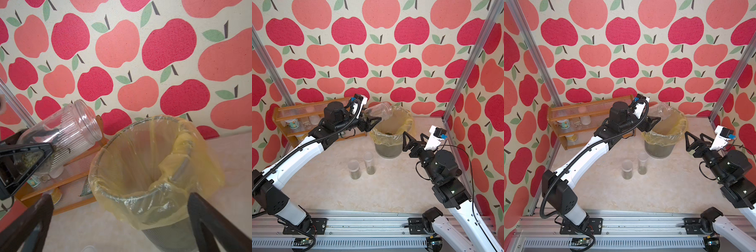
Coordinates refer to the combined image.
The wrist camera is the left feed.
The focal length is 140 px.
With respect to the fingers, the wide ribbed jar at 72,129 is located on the left.
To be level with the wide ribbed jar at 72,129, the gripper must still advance 0.12 m.
